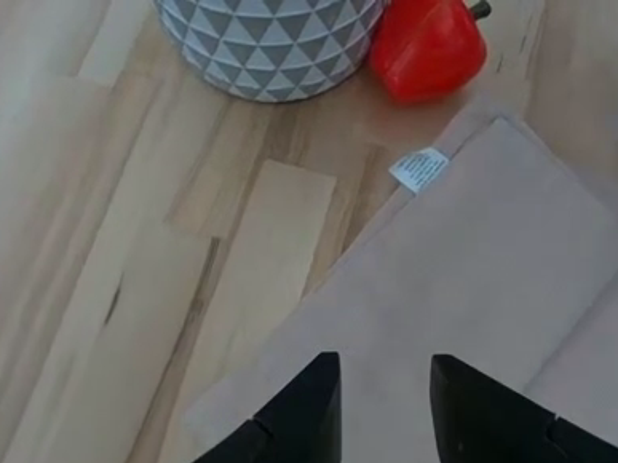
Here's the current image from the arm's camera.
forward gripper travel left to the patterned white pot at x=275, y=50 = 18 cm
end effector lateral offset to the small white tag = right by 3 cm
the patterned white pot left-right offset from the jaws = left by 4 cm
gripper line to the patterned white pot, vertical (wrist cam) = up by 8 cm
